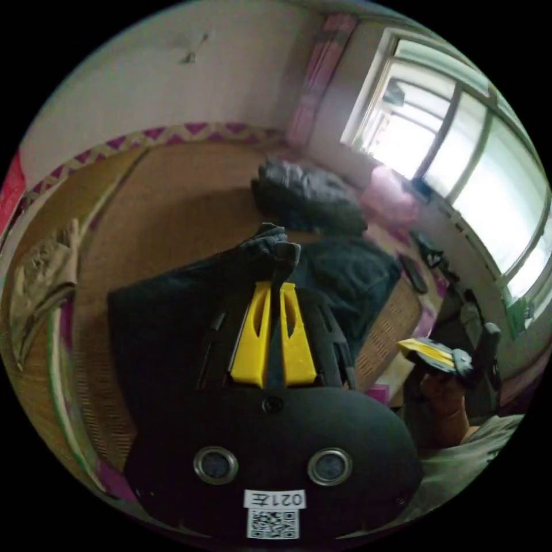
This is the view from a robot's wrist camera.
[request] What's the z-distance of the point at (235, 145) from the camera? Answer in a sentence.
[reply] Judging by eye, the point at (235, 145) is 123.5 cm from the camera.
[request] What's the z-distance of the point at (140, 253) from the camera? Answer in a sentence.
[reply] Judging by eye, the point at (140, 253) is 33.1 cm from the camera.
[request] What's the z-distance of the point at (226, 171) from the camera? Answer in a sentence.
[reply] Judging by eye, the point at (226, 171) is 74.2 cm from the camera.
[request] What's the z-distance of the point at (361, 289) from the camera? Answer in a sentence.
[reply] Judging by eye, the point at (361, 289) is 35.9 cm from the camera.
